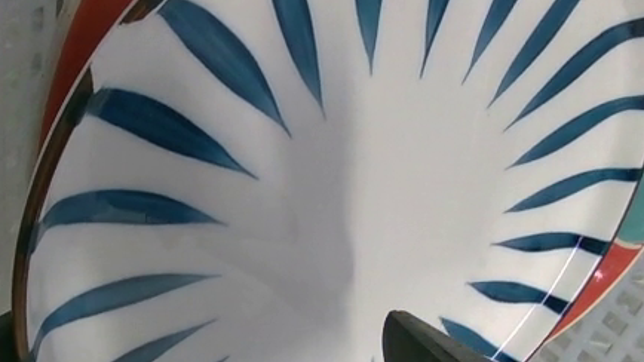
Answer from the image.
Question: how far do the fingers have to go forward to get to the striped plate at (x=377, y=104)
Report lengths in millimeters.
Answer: 42

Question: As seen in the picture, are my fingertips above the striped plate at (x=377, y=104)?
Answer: no

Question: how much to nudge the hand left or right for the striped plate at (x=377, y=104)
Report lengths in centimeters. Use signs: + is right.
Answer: 4.1

